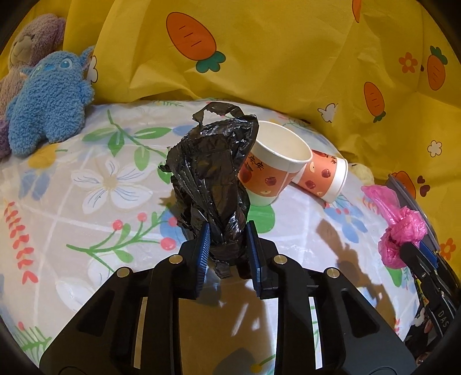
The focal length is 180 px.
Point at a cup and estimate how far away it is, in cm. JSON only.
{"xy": [269, 163], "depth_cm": 15.5}
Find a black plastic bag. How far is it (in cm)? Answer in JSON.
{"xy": [205, 163], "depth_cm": 10.9}
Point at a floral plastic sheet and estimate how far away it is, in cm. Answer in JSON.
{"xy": [88, 206], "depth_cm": 13.8}
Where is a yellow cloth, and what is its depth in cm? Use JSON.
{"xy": [311, 60], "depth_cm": 25.0}
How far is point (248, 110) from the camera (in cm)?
35.1
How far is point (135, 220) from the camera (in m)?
0.148
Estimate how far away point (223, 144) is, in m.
0.108
